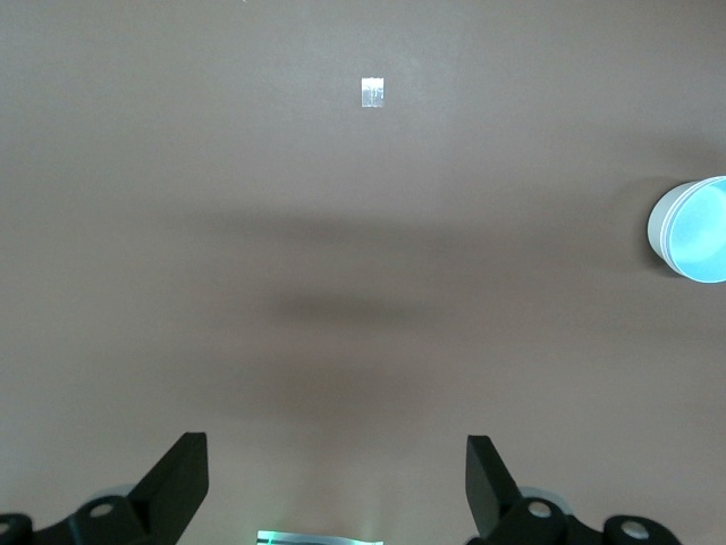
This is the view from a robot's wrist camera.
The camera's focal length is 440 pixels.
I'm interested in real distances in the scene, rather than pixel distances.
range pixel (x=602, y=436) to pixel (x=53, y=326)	29.9 inches
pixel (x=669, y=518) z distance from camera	26.2 inches
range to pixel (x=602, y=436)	24.4 inches
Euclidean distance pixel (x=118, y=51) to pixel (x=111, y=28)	0.9 inches
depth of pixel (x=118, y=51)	18.4 inches
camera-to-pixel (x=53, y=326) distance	22.2 inches
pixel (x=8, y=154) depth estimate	19.6 inches
